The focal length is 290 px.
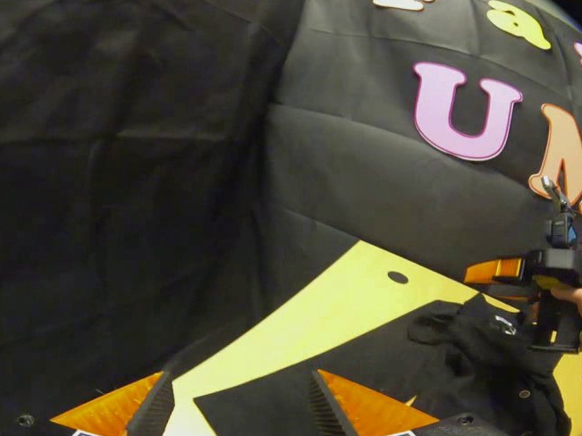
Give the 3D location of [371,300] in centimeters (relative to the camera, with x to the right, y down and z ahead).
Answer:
(14.3, 15.8, 45.8)

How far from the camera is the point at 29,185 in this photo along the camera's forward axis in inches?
9.87

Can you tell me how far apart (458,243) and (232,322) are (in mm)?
764

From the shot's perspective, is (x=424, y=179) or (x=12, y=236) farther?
(x=424, y=179)

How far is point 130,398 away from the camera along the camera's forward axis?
0.272 ft

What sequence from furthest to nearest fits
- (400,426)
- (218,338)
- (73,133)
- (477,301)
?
(218,338), (477,301), (73,133), (400,426)

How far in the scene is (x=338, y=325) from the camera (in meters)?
0.373

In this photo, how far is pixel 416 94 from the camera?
0.680m

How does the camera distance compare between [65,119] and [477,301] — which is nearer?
[65,119]

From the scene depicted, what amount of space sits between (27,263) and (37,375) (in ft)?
0.851

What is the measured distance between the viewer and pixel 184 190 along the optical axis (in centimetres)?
55.1

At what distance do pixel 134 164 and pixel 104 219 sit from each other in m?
0.116

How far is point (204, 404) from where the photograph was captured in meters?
0.201

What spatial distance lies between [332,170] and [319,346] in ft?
1.920

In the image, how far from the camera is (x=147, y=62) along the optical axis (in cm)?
36.2

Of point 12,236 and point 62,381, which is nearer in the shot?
point 12,236

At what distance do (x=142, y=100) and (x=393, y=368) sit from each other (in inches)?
23.01

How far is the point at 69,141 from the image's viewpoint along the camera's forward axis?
0.953ft

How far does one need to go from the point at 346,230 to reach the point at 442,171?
1.100 ft

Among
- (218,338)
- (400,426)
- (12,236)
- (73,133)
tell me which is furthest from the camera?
(218,338)

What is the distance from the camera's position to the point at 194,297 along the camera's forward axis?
67.4 centimetres

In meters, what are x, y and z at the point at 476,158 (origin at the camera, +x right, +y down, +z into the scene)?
(0.505, -0.189, 0.627)

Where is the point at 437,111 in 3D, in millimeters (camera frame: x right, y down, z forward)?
(417, -339, 661)
